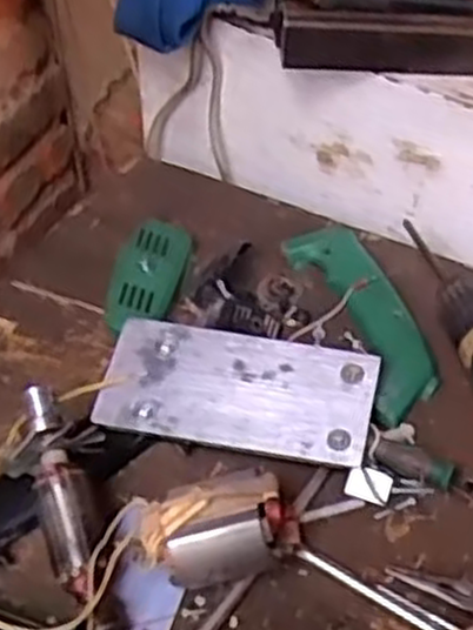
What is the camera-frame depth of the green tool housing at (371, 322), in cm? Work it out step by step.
Edges: (302, 233), (406, 418)
Physical size across the line of sight ≈ 14.8 cm
Apparent size = sqrt((406 - 302)^2 + (418 - 233)^2) = 212 px
Focal length ≈ 940 px
Depth = focal length * physical size / apparent size = 940 * 14.8 / 212 = 65.6 cm
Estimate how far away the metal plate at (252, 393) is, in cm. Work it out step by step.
Edges: (106, 369), (372, 413)
Physical size across the line of sight ≈ 16.8 cm
Apparent size = sqrt((372 - 106)^2 + (413 - 369)^2) = 270 px
Depth = focal length * physical size / apparent size = 940 * 16.8 / 270 = 58.5 cm
